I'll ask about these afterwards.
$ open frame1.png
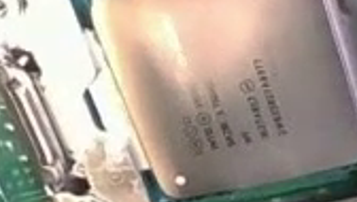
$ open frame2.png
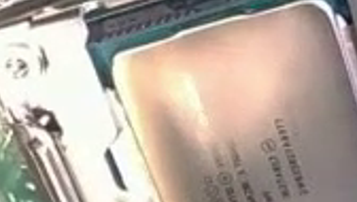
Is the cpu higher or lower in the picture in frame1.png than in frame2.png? Higher.
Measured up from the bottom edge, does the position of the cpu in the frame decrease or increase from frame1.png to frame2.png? Decrease.
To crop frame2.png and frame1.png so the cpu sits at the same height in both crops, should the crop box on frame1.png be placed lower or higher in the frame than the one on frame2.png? Higher.
